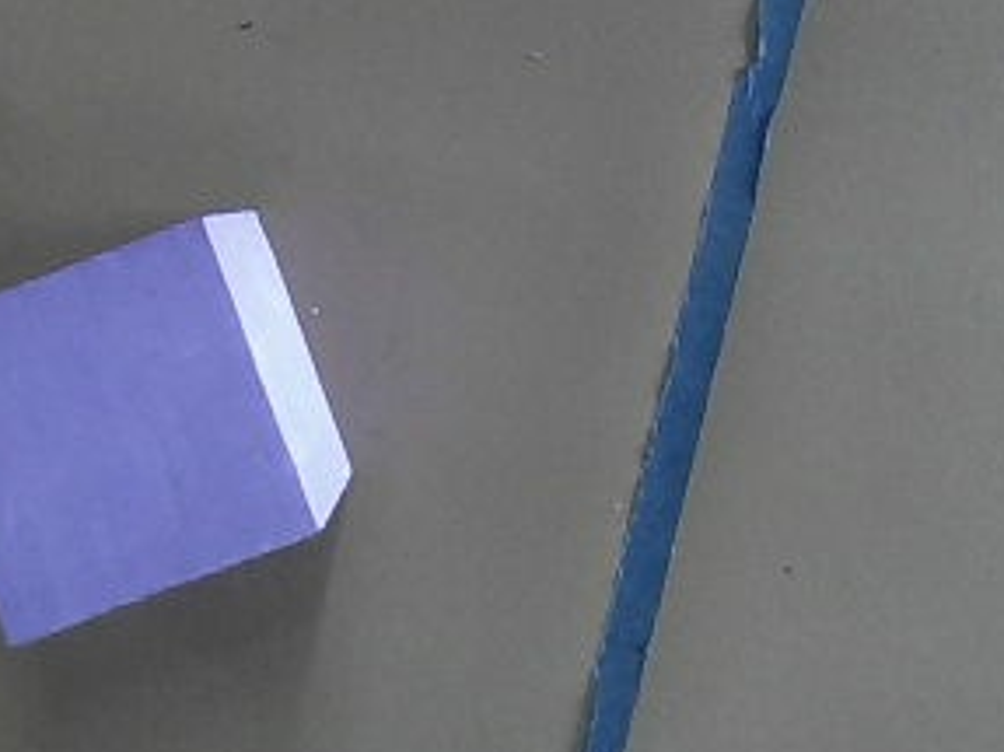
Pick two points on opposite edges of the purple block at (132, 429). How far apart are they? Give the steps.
True size ≈ 5.9 cm
Endpoints: (71, 267), (190, 581)
Size in the image = sqrt((190 - 71)^2 + (581 - 267)^2) = 336 px
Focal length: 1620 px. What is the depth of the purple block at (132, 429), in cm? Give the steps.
Depth = focal length * true size / size in the image = 1620 * 5.9 / 336 = 28.4 cm
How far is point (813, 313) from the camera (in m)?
0.342
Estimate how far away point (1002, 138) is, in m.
0.340
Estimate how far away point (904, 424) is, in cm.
34.2
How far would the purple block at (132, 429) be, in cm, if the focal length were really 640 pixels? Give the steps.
Depth = focal length * true size / size in the image = 640 * 5.9 / 336 = 11.2 cm
